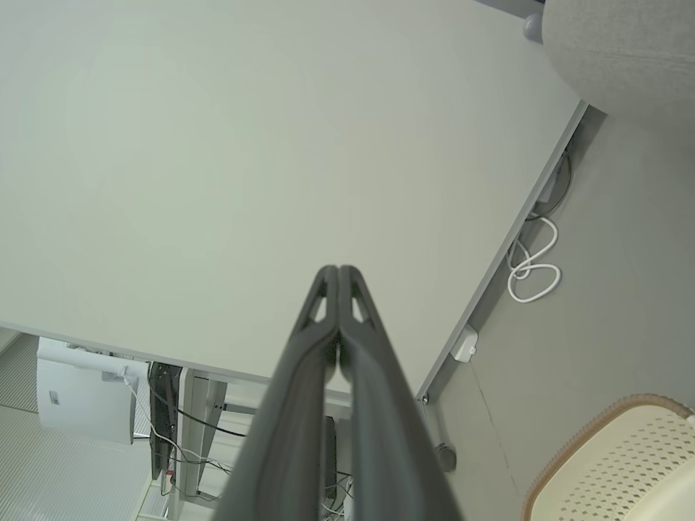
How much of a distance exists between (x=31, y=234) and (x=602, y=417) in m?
1.087

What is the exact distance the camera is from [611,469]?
43.8 centimetres

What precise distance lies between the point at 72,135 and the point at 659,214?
1042 millimetres

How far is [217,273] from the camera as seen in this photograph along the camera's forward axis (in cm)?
82.8

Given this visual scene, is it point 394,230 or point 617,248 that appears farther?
point 394,230

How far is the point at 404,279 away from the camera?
2.795 ft

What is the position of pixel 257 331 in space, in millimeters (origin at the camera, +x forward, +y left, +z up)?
(923, 238, -187)

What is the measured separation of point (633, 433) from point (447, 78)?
597 mm

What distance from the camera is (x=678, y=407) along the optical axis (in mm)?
318

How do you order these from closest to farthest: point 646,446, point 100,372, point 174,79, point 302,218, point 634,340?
point 646,446 → point 634,340 → point 174,79 → point 302,218 → point 100,372

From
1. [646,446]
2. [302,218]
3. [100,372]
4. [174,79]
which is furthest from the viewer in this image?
[100,372]

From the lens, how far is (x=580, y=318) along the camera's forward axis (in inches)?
25.56

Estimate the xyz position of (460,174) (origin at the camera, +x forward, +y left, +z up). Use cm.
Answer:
(72.4, -23.0, 17.5)

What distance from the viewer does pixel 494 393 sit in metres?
0.837

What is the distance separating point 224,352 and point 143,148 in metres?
0.549

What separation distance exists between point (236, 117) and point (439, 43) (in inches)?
15.17

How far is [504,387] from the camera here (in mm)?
807

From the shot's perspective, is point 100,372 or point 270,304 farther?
point 100,372

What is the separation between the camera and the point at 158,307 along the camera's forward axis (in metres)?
0.874

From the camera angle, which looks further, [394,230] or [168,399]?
[168,399]

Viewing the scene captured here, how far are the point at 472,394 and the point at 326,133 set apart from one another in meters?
0.747

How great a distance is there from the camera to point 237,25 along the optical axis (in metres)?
0.580

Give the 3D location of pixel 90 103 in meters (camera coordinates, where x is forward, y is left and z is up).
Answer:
(0.628, 0.476, 0.291)
